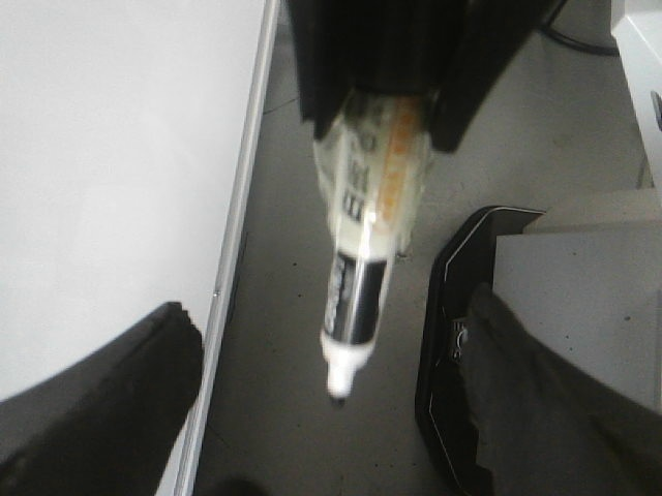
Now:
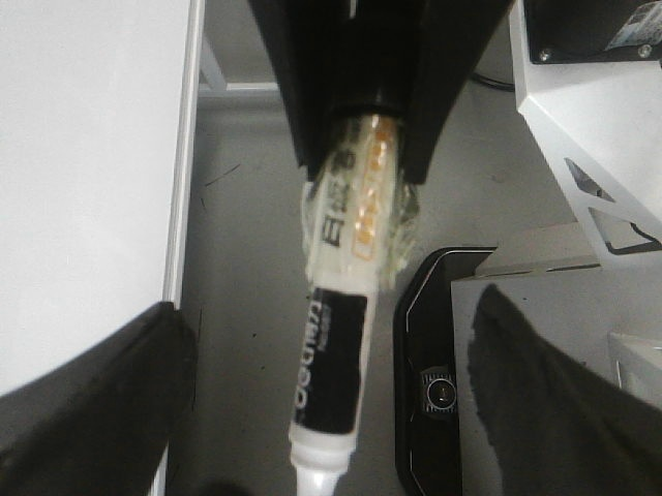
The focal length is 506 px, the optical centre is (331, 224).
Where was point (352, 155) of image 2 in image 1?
moved
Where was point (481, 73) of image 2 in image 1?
[558, 30]
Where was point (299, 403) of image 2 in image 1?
moved
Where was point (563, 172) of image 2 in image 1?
[646, 108]
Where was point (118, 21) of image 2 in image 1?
out of view
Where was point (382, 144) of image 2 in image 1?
moved
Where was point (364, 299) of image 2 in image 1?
moved
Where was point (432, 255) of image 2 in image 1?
[480, 211]
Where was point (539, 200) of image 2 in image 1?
[599, 170]
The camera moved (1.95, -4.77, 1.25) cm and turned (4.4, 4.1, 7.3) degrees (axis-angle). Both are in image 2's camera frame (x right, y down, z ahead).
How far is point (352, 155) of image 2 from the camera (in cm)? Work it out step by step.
In image 1: it moved, so can't triangulate
Estimated depth ≈ 10.9 cm
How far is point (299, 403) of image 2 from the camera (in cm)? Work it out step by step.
In image 1: it moved, so can't triangulate
Estimated depth ≈ 10.6 cm
